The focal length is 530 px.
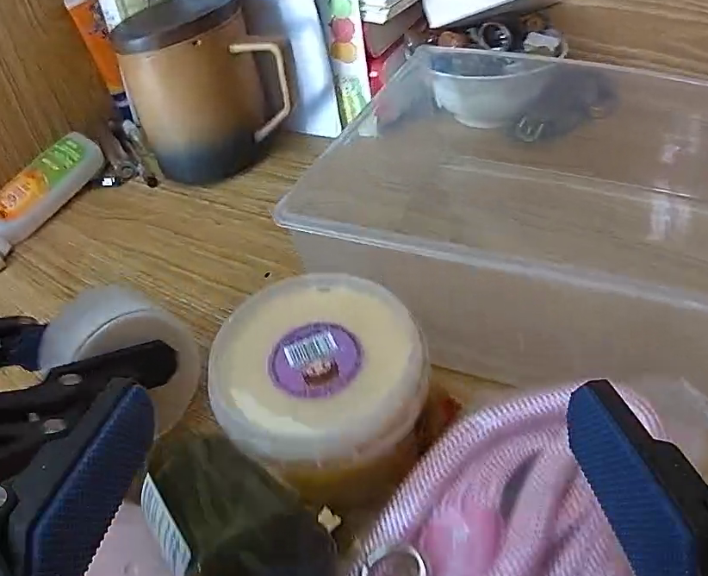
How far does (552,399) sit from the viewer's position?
0.528 ft

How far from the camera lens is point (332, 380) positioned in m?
0.153

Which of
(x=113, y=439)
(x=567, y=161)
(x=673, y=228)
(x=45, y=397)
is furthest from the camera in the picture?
(x=567, y=161)

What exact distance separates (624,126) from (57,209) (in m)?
0.392

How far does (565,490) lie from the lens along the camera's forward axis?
0.432 ft

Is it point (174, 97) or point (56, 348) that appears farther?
point (174, 97)

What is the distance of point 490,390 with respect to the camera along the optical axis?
210mm

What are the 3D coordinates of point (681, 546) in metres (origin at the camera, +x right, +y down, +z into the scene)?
(0.048, 0.039, 0.061)

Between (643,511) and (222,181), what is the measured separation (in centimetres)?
32.6

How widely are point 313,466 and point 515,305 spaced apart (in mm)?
82

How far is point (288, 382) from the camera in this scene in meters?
0.154

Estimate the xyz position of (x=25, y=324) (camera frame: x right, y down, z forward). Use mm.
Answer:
(-135, 18, 190)

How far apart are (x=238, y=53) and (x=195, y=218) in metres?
0.106

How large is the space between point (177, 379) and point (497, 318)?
0.125 m

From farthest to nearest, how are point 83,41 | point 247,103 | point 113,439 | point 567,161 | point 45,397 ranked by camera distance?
point 83,41
point 247,103
point 567,161
point 45,397
point 113,439

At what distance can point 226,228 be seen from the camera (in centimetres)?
31.1

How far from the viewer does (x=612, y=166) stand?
273 millimetres

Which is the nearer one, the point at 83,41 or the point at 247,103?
the point at 247,103

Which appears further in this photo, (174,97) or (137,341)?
(174,97)

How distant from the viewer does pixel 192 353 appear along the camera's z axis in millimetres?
209

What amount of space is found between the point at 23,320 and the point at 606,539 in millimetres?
222

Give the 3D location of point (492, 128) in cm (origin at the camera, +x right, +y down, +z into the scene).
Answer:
(8.3, -9.4, 30.0)

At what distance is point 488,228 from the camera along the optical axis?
275 mm
